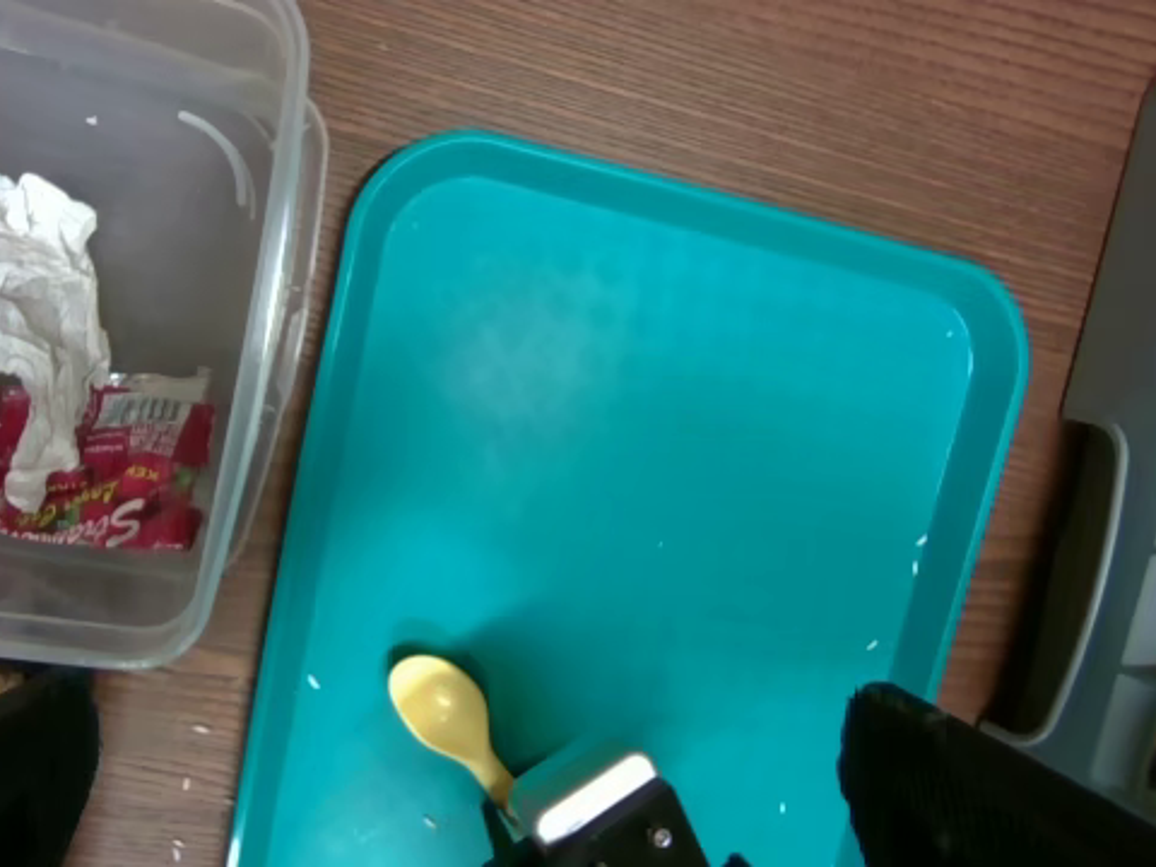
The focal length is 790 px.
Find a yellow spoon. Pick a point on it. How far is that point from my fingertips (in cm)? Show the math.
Where the fingertips would meet: pixel (465, 713), depth ~ 9.5 cm
Yellow spoon: pixel (434, 694), depth ~ 32.1 cm
Ahead = object depth - fingertip depth = 32.1 - 9.5 = 22.6 cm
Right of the fingertips ~ -1.5 cm
Down from the fingertips ~ 7.2 cm
Total distance = sqrt(ahead**2 + right**2 + down**2) = sqrt(22.6**2 + (-1.5)**2 + 7.2**2) = 23.8 cm
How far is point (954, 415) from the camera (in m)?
0.359
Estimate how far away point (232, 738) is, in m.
0.323
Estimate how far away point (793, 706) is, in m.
0.365
